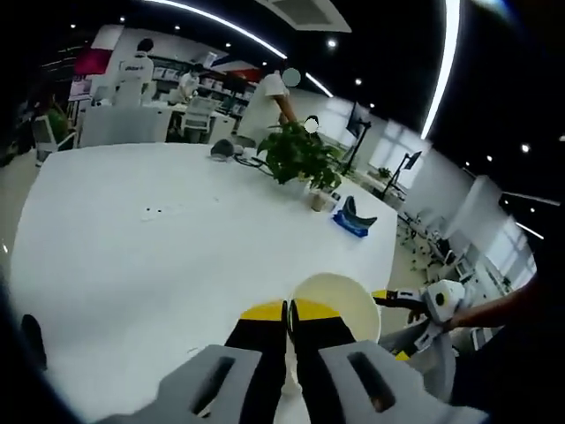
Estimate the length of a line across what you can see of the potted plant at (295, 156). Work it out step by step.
Real size ≈ 37.0 cm
Endpoints: (268, 136), (336, 187)
Apparent size = √((336 - 268)² + (187 - 136)²) = 85 px
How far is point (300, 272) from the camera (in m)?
0.455
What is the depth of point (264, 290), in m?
0.365
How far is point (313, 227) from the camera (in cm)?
68.7
